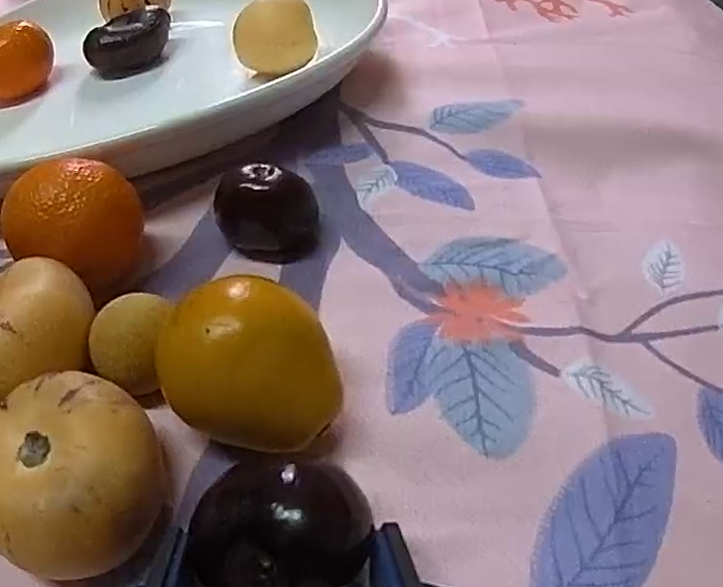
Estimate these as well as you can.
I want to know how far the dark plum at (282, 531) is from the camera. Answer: 10 centimeters
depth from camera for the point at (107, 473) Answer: 11 centimeters
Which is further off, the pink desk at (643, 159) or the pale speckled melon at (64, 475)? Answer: the pink desk
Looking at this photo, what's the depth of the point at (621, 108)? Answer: 24 centimeters
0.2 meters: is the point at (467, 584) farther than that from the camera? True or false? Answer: false
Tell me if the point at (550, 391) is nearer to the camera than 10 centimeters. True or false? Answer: false
